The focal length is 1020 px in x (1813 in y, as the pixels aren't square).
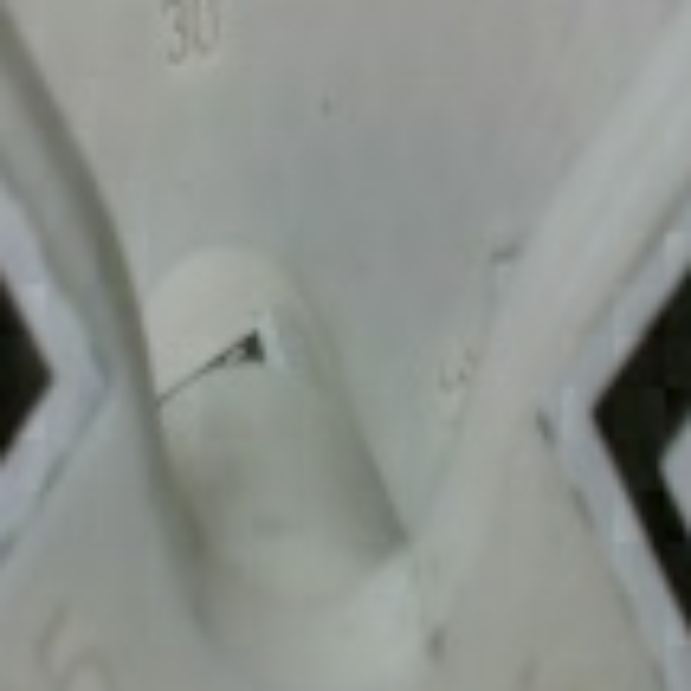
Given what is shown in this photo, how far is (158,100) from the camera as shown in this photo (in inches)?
6.86

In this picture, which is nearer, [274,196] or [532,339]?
[532,339]

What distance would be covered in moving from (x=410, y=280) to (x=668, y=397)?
115 millimetres

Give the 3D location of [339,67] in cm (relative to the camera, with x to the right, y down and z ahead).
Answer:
(-0.1, -2.7, 17.9)

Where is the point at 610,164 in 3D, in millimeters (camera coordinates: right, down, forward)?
(18, -7, 73)

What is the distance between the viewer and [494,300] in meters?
0.189

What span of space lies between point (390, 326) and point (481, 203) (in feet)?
0.066

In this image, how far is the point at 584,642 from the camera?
0.240ft

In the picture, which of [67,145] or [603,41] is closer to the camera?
[67,145]

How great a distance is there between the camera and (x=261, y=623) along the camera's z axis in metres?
0.074

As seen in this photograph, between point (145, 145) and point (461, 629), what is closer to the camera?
point (461, 629)

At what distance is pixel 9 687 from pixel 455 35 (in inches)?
5.08

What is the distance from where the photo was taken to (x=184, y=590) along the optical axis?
70 millimetres

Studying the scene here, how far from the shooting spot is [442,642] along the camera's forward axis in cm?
7.2

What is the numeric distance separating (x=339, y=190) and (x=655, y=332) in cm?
11.4

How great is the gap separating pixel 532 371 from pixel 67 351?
0.031 meters

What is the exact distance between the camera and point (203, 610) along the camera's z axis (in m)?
0.071

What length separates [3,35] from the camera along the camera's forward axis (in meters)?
0.068

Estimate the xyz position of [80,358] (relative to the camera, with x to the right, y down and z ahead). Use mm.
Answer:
(-18, 0, 67)

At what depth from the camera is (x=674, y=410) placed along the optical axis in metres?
0.072

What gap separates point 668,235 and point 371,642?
0.085 ft
